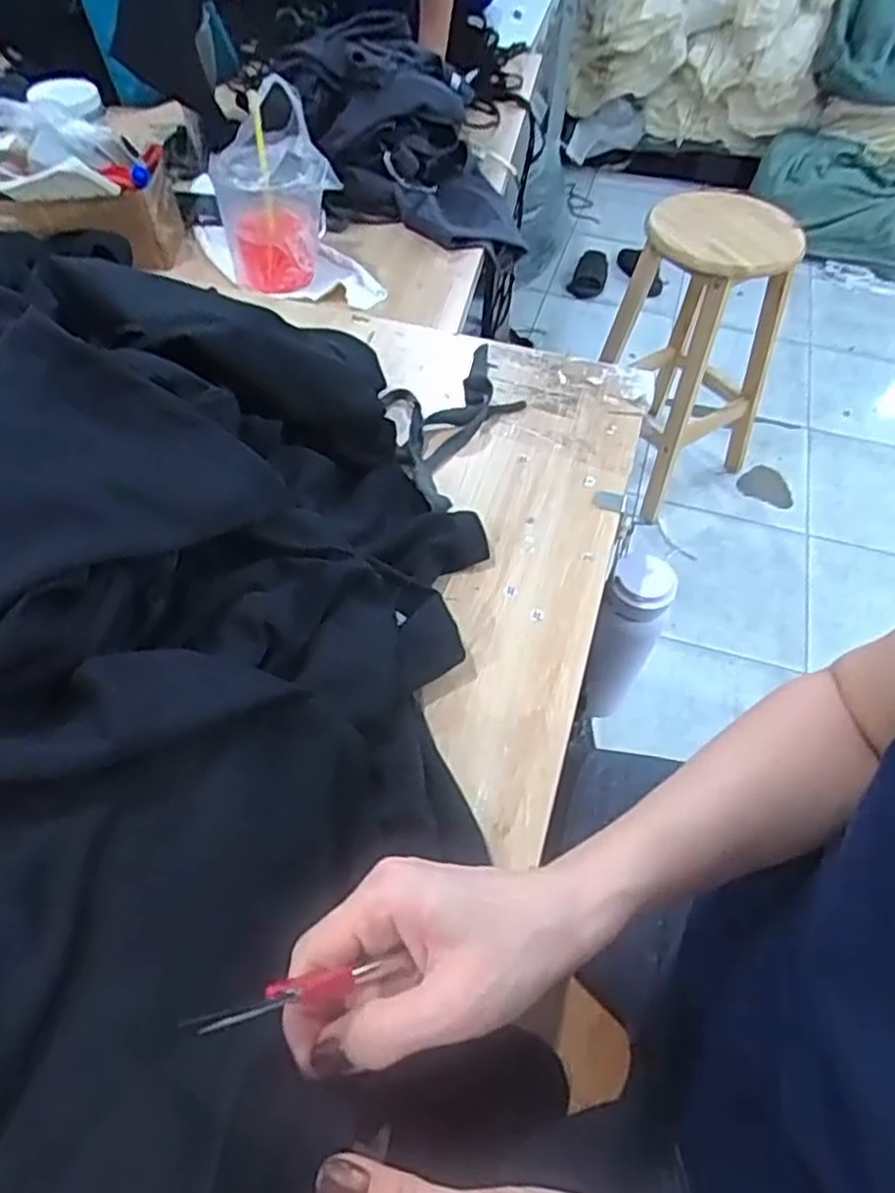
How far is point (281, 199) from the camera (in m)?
0.87
